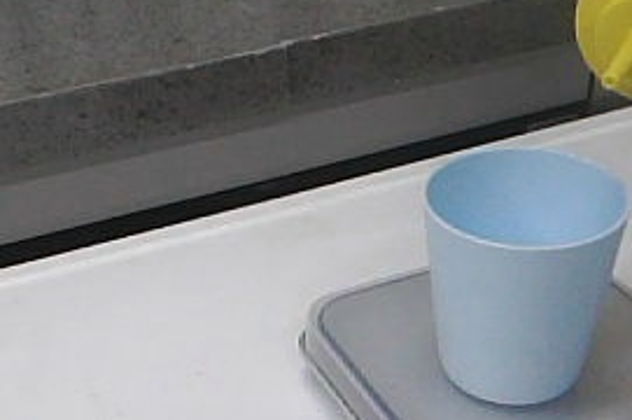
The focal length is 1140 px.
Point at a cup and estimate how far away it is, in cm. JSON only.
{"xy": [528, 222], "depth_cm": 45.9}
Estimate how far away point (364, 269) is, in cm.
61.0
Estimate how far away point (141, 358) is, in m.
0.555
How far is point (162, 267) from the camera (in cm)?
62.2
